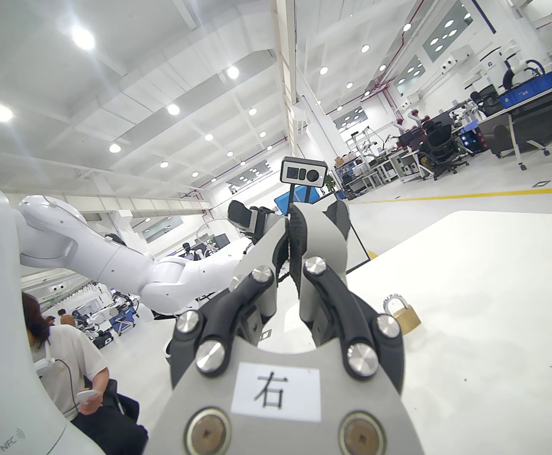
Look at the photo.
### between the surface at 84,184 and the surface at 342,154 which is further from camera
The surface at 342,154.

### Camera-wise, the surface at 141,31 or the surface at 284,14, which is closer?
The surface at 141,31.

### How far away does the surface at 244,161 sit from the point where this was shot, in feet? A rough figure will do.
22 ft.

